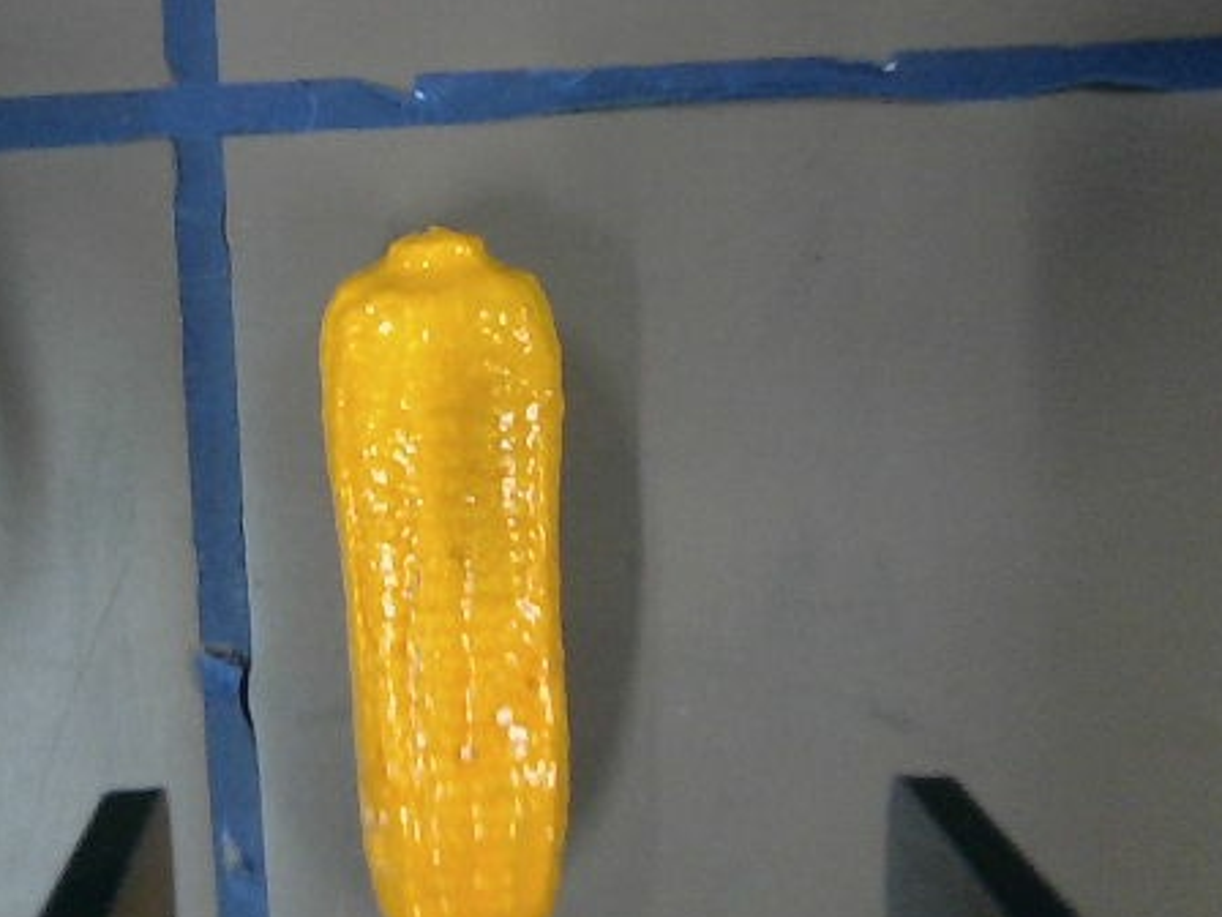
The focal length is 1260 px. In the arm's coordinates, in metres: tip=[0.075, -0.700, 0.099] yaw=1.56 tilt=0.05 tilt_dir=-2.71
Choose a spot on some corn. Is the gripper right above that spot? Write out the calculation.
Corn: pixel (451, 642)
Where the gripper would land: (509, 705)
Offset right in the picture ≈ -0.009 m
Offset up in the picture ≈ 0.012 m
Picture right, in the arm's axes = (cos(yaw), sin(yaw)) = (cos(1.56), sin(1.56)) = (0.011, 1.000)
Picture up, in the arm's axes = (-sin(yaw), cos(yaw)) = (-1.000, 0.011)
Move = offset right × picture right + offset up × picture up = -0.009 × (0.011, 1.000) + 0.012 × (-1.000, 0.011) = (-0.012, -0.009) m
Target = tip + move = (0.075, -0.700) + (-0.012, -0.009) = (0.063, -0.709) m
Length of the move = √((-0.012)² + (-0.009)²) = 0.015 m
Lined up (within 0.02 m)? 0.015 < 0.02, so yes
